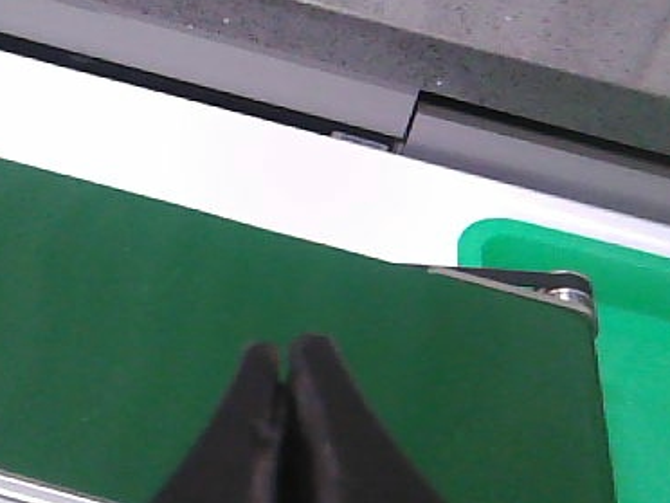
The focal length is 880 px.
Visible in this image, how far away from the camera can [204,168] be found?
1.766 ft

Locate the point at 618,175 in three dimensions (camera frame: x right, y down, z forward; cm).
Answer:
(18.6, -5.0, 59.3)

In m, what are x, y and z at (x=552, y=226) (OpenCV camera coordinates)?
(0.138, -0.017, 0.577)

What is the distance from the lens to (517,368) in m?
0.38

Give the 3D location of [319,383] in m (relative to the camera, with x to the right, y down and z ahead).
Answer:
(-0.002, 0.014, 0.098)

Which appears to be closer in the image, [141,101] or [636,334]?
[636,334]

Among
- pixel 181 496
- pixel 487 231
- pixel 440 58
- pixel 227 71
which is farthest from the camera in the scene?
pixel 227 71

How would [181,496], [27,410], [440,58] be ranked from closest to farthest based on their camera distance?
[181,496]
[27,410]
[440,58]

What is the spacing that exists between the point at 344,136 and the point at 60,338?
307 millimetres

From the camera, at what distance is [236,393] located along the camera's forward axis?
0.319 ft

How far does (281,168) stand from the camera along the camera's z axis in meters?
0.56

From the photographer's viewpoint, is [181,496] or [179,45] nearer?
[181,496]

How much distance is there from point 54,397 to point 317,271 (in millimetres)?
127

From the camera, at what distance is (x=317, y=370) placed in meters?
0.10

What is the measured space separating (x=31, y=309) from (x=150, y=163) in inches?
7.93

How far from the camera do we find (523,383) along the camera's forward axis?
37.5 cm

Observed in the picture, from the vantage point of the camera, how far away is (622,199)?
60.4 centimetres

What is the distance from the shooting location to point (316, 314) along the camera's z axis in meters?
0.38

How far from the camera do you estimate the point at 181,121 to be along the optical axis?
1.855ft

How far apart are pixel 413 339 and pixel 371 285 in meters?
0.03

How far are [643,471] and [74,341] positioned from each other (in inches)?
10.92

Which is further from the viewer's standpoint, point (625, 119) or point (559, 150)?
point (559, 150)

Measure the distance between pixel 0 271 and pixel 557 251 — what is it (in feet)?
1.00
